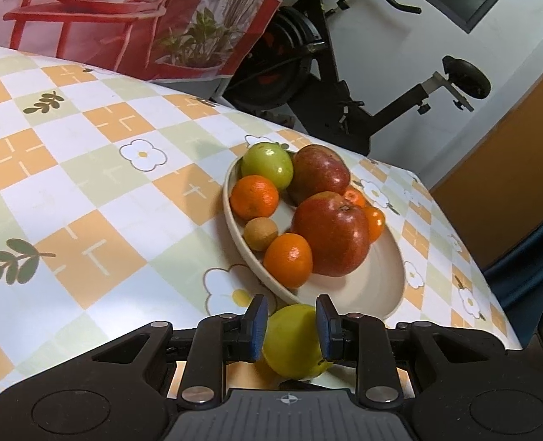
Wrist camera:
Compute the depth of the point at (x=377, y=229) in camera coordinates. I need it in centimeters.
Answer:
30.1 cm.
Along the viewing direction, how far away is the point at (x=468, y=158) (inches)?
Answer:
29.7 in.
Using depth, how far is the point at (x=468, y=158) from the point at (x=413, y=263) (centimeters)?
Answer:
59.0 cm.
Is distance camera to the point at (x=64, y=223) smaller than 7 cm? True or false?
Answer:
False.
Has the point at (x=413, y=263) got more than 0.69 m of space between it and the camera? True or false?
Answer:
False.
